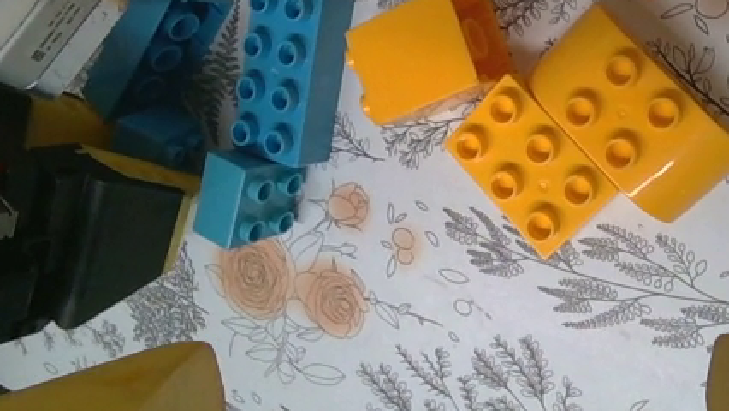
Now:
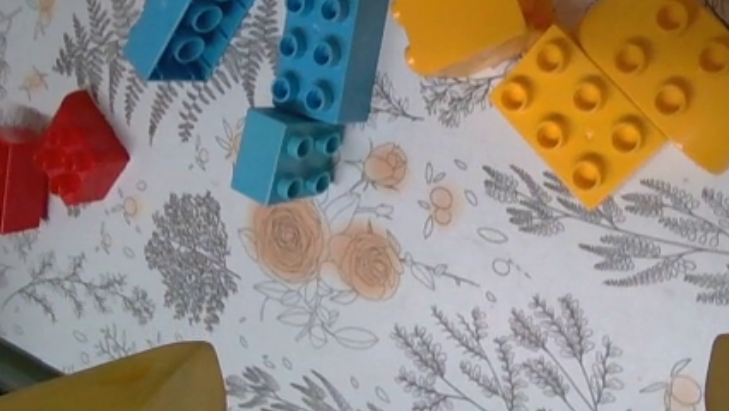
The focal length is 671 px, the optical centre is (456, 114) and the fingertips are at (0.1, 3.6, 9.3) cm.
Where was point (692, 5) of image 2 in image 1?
[640, 59]
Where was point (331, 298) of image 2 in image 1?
[297, 335]
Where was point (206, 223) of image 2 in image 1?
[173, 259]
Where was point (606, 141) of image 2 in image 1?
[560, 192]
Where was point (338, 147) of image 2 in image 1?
[301, 186]
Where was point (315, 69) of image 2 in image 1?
[274, 113]
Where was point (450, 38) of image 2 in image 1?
[404, 88]
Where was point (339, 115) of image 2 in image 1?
[300, 158]
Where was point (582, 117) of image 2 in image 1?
[536, 167]
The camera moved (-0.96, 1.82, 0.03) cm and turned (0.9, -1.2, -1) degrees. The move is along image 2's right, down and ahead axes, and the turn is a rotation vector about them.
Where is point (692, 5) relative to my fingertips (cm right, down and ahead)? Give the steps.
In image 1: (640, 59)
Lens distortion: small
Corrected for the turn = (640, 59) rotated by (-0.9, 1.2, 1) degrees = (656, 73)
Parallax in y = 73 - 5 = 68 px
Pixels from centre = 73 - 114 = -41 px
Depth = (focal length · move down - pixels from centre · move ahead) / parallax = (671 · 1.82 - (-41) · 0.03) / 68 = (1221.22 - (-1.23)) / 68 = 1222.45 / 68 = 18.0 cm
Right of the camera = (x - centre x) · depth / focal length = (692 - 456) · 18.0 / 671 = 6.3 cm
Down from the camera = (y - centre y) · depth / focal length = (5 - 114) · 18.0 / 671 = -2.9 cm
From the fingertips = (right, down, depth) - fingertips = (6.3, -2.9, 18.0) - (0.1, 3.6, 9.3) = (6.2, -6.5, 8.7) cm
Would the fingertips close on that exact spot? no
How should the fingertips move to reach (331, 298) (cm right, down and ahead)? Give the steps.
In image 1: (297, 335)
Lens distortion: small
Corrected for the turn = (297, 335) rotated by (-0.9, 1.2, 1) degrees = (307, 343)
Parallax in y = 343 - 298 = 45 px
Pixels from centre = 343 - 114 = 229 px
Depth = (focal length · move down - pixels from centre · move ahead) / parallax = (671 · 1.82 - 229 · 0.03) / 45 = (1221.22 - 6.87) / 45 = 1214.35 / 45 = 27.0 cm
Right of the camera = (x - centre x) · depth / focal length = (331 - 456) · 27.0 / 671 = -5.0 cm
Down from the camera = (y - centre y) · depth / focal length = (298 - 114) · 27.0 / 671 = 7.4 cm
From the fingertips = (right, down, depth) - fingertips = (-5.0, 7.4, 27.0) - (0.1, 3.6, 9.3) = (-5.1, 3.8, 17.7) cm
Would the fingertips close on that exact spot? no
